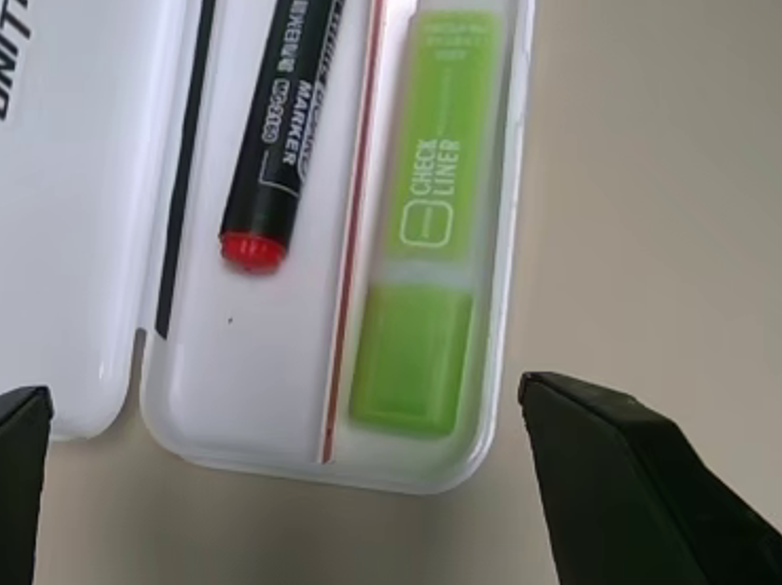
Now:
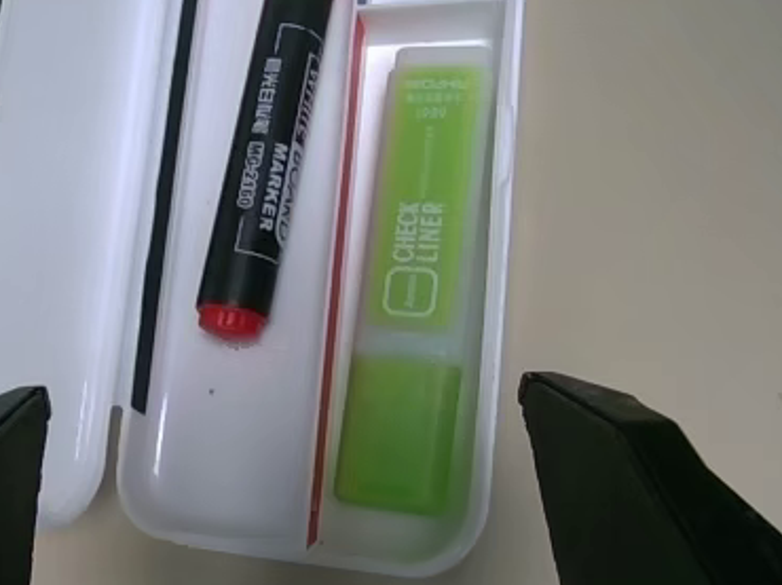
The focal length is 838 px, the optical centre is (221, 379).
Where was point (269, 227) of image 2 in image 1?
[292, 161]
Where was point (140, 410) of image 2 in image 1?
[163, 334]
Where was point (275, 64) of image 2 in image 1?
[301, 5]
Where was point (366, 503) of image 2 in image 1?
[379, 422]
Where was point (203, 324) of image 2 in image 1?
[226, 253]
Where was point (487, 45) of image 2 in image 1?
out of view
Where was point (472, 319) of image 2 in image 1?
[483, 252]
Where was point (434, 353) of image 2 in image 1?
[447, 282]
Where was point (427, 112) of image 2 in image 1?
[446, 55]
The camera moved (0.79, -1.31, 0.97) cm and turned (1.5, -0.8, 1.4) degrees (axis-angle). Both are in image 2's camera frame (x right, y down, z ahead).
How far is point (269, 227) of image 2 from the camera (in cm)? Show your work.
Same point in image 1: (292, 161)
Lens distortion: small
Corrected for the turn = (292, 161) rotated by (-1.5, 0.8, -1.4) degrees = (298, 182)
Disparity in y = 182 - 227 = -45 px
Pixels from centre = 182 - 379 = -197 px
Depth = (focal length × move down - pixels from centre × move ahead) / disparity = (838 × (-1.31) - (-197) × 0.97) / (-45) = (-1097.78 - (-191.09)) / (-45) = -906.69 / (-45) = 20.1 cm
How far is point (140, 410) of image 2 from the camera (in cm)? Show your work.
Same point in image 1: (163, 334)
Lens distortion: small
Corrected for the turn = (163, 334) rotated by (-1.5, 0.8, -1.4) degrees = (174, 357)
Disparity in y = 357 - 410 = -53 px
Pixels from centre = 357 - 379 = -22 px
Depth = (focal length × move down - pixels from centre × move ahead) / disparity = (838 × (-1.31) - (-22) × 0.97) / (-53) = (-1097.78 - (-21.34)) / (-53) = -1076.44 / (-53) = 20.3 cm
